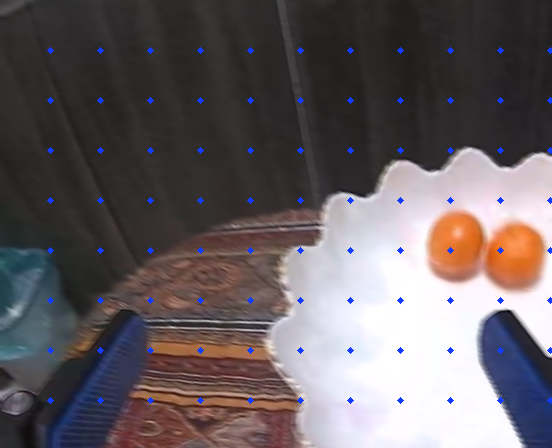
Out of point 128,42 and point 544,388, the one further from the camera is point 128,42.
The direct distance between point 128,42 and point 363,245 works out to fifty-two centimetres.
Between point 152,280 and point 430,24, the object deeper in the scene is point 430,24.
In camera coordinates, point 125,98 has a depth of sixty-seven centimetres.
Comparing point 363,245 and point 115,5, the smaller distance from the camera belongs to point 363,245.
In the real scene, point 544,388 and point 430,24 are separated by sixty-six centimetres, point to point.
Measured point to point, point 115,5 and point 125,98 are sixteen centimetres apart.
